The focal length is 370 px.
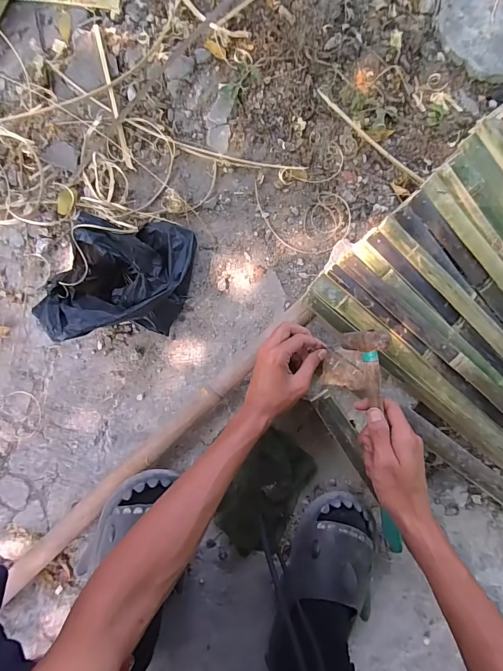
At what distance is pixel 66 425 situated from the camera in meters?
0.588

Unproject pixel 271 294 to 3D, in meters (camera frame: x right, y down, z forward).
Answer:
(0.033, -0.069, 0.617)

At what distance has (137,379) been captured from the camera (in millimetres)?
599

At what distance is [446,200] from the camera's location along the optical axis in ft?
1.854

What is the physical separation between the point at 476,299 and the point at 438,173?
20.7cm

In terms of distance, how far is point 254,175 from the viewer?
62.9cm

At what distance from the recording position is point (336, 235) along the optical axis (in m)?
0.637

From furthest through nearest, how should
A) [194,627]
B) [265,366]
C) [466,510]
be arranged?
1. [466,510]
2. [194,627]
3. [265,366]

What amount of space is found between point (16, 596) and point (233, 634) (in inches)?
13.42

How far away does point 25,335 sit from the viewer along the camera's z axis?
1.945 ft

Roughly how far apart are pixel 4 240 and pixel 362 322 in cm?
58.0

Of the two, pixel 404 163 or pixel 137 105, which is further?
pixel 404 163

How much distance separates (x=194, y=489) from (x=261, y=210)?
45.1 centimetres

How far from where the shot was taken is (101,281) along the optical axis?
1.858ft

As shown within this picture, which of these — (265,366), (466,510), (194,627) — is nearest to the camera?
(265,366)

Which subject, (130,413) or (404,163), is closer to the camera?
(130,413)

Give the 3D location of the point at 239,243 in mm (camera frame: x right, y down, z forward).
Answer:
(-20, -155, 616)

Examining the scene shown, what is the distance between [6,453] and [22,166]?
1.490 feet

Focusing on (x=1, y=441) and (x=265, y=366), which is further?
(x=1, y=441)

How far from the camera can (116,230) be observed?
0.485 metres

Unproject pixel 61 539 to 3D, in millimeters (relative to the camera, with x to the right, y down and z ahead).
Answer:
(-282, 303, 543)

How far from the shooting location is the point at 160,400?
0.598 metres

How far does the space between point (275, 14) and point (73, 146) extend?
392 millimetres
